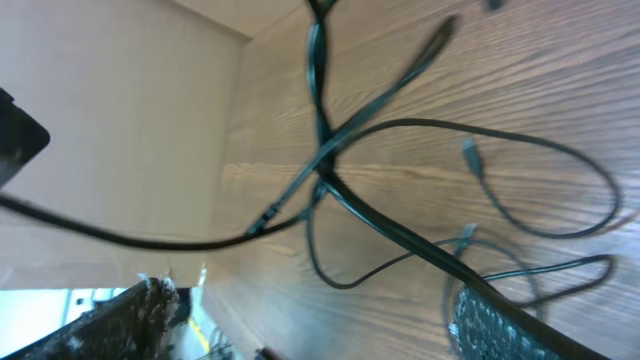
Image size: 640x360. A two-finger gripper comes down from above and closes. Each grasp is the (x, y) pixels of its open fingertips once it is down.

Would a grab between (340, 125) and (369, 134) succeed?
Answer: Yes

